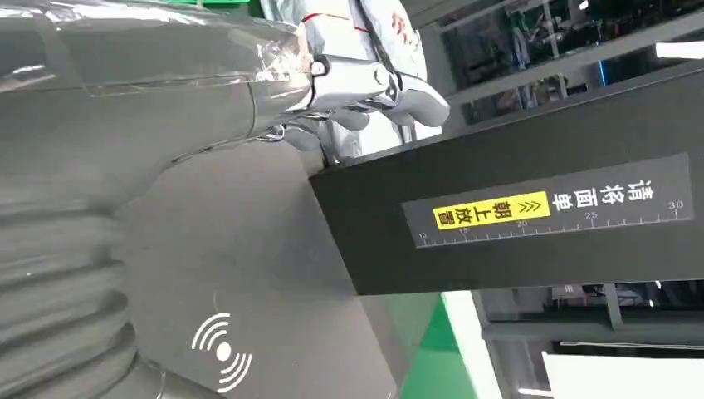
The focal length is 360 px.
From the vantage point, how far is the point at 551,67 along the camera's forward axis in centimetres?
216.6

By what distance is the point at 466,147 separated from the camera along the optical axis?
273mm

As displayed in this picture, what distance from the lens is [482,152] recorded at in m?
0.269

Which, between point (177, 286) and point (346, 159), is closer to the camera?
point (177, 286)

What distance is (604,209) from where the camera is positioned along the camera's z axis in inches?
9.68

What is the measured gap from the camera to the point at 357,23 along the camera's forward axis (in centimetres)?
43.1

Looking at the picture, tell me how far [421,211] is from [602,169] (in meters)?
0.133

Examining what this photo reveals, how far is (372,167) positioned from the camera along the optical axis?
1.037 feet

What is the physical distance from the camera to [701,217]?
0.733 ft

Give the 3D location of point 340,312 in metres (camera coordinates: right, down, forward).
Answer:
(-0.011, 0.114, 0.359)

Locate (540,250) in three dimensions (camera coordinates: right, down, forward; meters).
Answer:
(0.146, 0.040, 0.277)

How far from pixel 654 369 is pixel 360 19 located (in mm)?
3106

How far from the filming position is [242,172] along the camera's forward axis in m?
0.290

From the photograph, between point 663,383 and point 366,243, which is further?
point 663,383

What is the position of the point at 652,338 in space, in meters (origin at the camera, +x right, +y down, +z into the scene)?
(2.118, 0.982, 2.502)

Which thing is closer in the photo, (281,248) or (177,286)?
(177,286)

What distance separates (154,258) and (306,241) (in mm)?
141

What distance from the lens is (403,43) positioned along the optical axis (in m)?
0.481

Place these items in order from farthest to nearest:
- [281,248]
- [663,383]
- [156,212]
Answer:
[663,383], [281,248], [156,212]

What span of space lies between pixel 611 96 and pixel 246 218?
26.5cm

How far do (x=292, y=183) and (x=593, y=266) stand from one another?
0.254 metres

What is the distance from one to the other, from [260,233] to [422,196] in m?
0.139

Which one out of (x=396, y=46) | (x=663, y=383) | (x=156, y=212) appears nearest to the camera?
(x=156, y=212)
